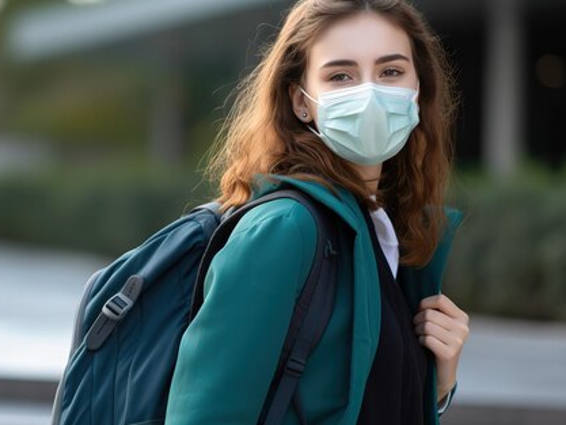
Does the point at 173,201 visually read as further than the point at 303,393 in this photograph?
Yes

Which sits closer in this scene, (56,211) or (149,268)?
(149,268)

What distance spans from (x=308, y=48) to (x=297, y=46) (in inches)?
0.9

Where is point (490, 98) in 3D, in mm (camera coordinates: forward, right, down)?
(17862, 3507, -1928)

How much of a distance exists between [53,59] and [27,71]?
4146mm

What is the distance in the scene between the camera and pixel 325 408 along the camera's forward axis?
157cm

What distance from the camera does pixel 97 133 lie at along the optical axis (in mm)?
30831

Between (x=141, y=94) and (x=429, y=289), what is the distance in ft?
81.9

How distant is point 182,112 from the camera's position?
2373cm

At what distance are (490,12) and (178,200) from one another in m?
6.35

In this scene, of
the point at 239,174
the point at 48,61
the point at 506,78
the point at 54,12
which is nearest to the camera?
the point at 239,174

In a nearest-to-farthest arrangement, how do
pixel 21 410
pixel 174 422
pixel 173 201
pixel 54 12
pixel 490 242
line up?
pixel 174 422 → pixel 21 410 → pixel 490 242 → pixel 173 201 → pixel 54 12

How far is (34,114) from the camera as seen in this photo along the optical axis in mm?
29696

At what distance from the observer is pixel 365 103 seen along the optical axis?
1740 mm

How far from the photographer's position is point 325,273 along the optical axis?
157cm

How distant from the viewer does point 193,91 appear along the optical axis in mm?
24244

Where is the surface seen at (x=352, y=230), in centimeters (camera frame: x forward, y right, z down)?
(163, 11, 3)

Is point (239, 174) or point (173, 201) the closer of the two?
point (239, 174)

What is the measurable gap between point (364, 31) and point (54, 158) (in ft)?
104

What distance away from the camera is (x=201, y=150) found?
76.5 ft

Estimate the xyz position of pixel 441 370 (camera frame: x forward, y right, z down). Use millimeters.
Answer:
(1865, 281, 279)

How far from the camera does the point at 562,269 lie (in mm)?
8238

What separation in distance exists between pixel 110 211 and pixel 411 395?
1404cm
